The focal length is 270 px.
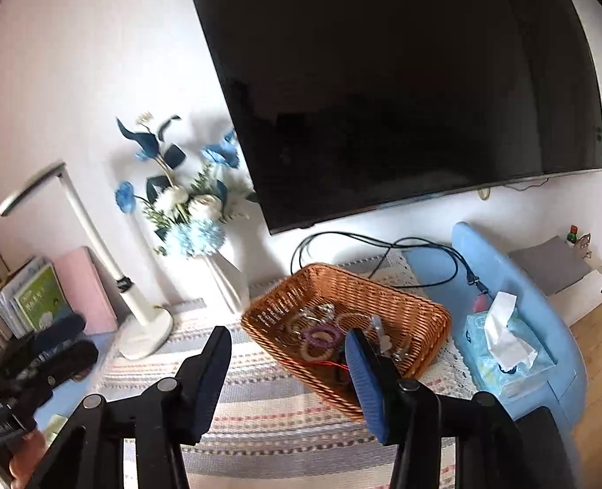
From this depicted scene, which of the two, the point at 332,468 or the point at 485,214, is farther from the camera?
the point at 485,214

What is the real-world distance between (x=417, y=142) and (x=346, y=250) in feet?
0.92

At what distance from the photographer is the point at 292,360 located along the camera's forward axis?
0.32 m

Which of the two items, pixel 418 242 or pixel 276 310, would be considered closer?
pixel 276 310

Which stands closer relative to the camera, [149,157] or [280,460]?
[280,460]

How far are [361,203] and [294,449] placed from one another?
36.9cm

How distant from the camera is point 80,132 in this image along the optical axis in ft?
1.37

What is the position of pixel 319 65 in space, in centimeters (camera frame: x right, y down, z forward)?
(2.9, -25.6, 32.3)

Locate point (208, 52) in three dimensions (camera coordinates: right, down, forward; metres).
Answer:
(-0.163, -0.357, 0.382)

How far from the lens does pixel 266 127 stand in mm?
367

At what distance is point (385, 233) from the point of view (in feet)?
1.85

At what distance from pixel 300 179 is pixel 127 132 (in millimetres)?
288

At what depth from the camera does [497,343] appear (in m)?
0.26

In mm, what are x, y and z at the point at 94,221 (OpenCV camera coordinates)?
(-499, -66, 517)

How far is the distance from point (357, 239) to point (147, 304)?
506mm

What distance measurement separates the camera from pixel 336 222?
0.55m

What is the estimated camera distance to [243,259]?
0.58 meters

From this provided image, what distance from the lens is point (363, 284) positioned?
425 mm

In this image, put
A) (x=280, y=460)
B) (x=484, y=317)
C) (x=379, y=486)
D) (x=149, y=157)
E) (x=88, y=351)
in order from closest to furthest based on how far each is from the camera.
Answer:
(x=88, y=351), (x=379, y=486), (x=280, y=460), (x=484, y=317), (x=149, y=157)

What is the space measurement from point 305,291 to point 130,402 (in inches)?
17.23

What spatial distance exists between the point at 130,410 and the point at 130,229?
1.939 feet

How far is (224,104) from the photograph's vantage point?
43.2 cm

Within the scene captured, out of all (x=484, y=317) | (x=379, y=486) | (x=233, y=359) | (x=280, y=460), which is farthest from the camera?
(x=233, y=359)
